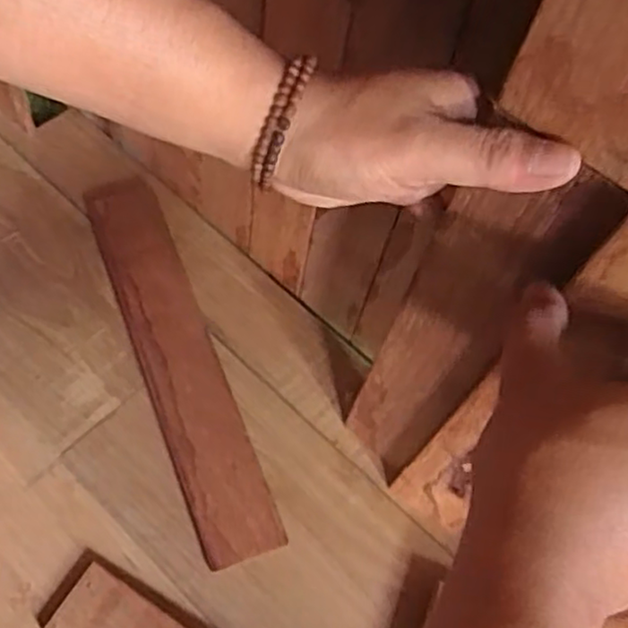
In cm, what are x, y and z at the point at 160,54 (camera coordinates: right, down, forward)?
(-6.0, -10.0, 27.3)

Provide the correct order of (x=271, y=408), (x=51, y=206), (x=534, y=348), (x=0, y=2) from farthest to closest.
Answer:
(x=51, y=206) > (x=271, y=408) > (x=534, y=348) > (x=0, y=2)

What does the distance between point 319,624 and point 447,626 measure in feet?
1.093

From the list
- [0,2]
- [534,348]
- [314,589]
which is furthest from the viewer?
[314,589]

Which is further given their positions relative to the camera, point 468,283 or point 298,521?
point 298,521

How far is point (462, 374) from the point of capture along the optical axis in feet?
1.379

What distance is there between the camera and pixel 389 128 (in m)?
0.280

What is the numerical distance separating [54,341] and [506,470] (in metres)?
0.466

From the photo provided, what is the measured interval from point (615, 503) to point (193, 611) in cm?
37.6

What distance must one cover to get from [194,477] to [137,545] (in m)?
0.072

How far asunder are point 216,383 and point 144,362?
0.069m

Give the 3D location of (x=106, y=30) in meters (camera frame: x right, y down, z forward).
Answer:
(-0.079, -0.105, 0.262)

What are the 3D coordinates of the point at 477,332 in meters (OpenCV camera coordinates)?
(0.089, 0.012, 0.389)

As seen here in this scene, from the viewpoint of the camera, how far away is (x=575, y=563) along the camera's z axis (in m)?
0.228

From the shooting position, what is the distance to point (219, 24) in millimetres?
280

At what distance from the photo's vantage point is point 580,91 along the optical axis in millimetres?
258

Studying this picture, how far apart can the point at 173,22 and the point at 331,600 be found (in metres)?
0.433

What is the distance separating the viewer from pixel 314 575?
1.765 ft

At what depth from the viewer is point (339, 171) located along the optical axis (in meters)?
0.290

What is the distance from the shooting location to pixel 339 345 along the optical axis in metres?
0.646

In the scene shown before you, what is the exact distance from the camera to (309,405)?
2.001ft

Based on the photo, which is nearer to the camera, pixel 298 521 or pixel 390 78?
pixel 390 78
